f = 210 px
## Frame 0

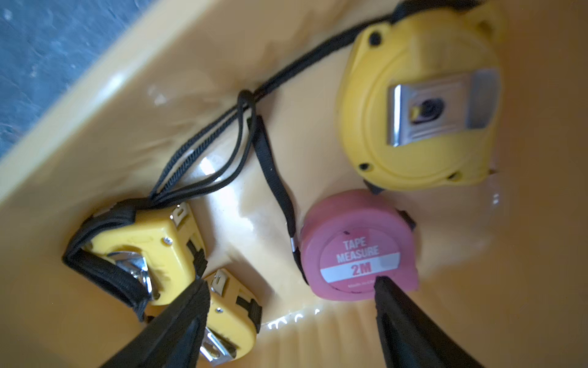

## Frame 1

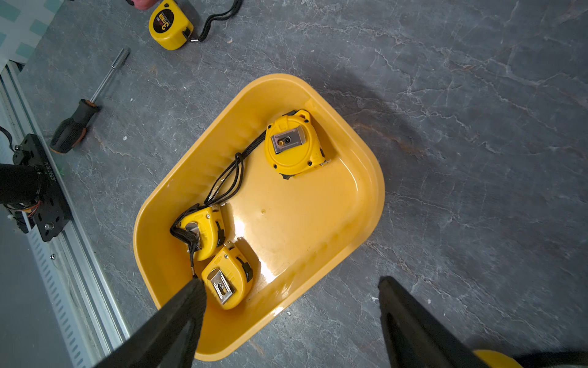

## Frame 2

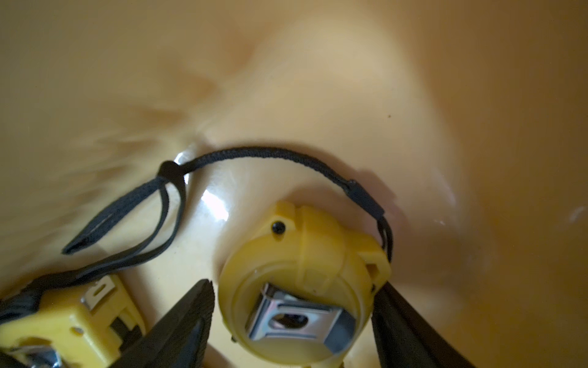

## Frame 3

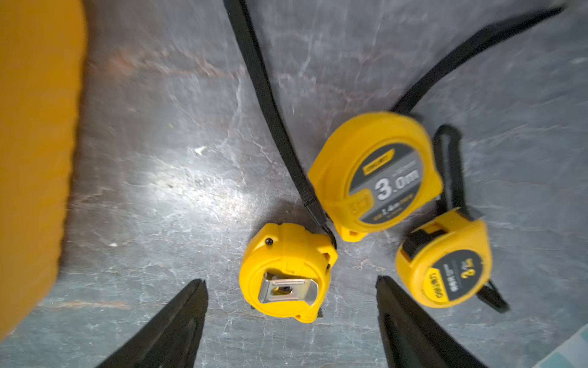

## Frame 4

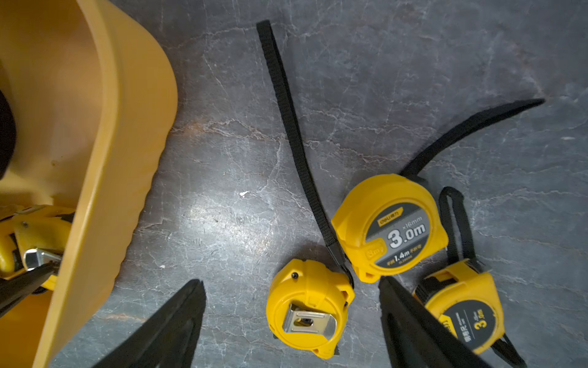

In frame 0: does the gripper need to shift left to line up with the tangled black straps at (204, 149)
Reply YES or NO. YES
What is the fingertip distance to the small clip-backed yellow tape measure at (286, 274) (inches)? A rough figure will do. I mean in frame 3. 1 in
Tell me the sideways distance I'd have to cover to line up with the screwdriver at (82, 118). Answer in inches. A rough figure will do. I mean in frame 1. Left: 14 in
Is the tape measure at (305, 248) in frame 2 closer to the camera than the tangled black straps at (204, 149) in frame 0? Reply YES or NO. YES
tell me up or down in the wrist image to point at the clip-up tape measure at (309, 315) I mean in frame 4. Down
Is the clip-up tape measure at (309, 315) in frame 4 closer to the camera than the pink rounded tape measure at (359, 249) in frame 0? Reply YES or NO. NO
